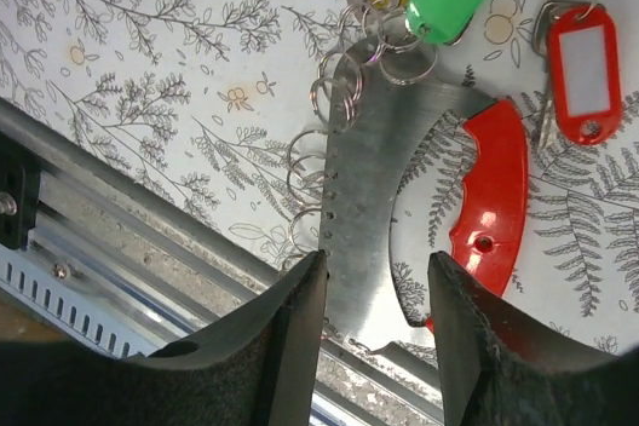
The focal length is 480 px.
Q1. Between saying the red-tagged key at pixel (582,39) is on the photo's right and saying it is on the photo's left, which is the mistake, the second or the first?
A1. the second

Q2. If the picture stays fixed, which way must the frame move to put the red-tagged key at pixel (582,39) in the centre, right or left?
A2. right

